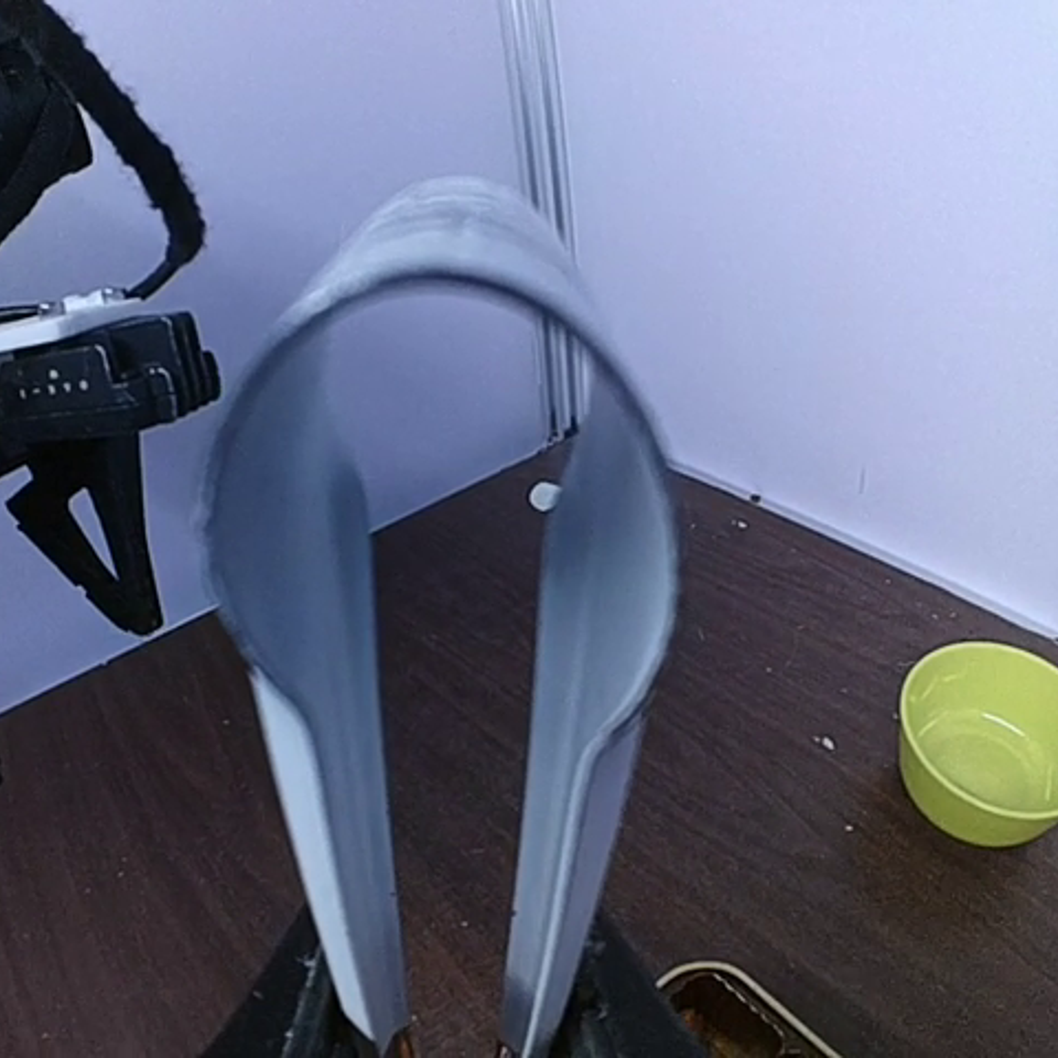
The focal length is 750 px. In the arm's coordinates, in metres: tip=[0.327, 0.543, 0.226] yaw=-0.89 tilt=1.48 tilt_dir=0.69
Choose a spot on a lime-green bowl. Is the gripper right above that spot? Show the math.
Lime-green bowl: at (1006, 750)
Spot straight below the gripper: below the image
Offset right in the image ≈ 0.267 m
Offset up in the image ≈ 0.150 m
Image right, in the arm's axes = (cos(yaw), sin(yaw)) = (cos(-0.89), sin(-0.89)) = (0.629, -0.777)
Image up, in the arm's axes = (-sin(yaw), cos(yaw)) = (0.777, 0.629)
Move = offset right × image right + offset up × image up = 0.267 × (0.629, -0.777) + 0.150 × (0.777, 0.629) = (0.284, -0.113) m
Goal = tip + move = (0.327, 0.543) + (0.284, -0.113) = (0.611, 0.430) m
Distance to move = √(0.284² + (-0.113)²) = 0.306 m
Lined up (within 0.02 m)? 0.306 ≥ 0.02, so no
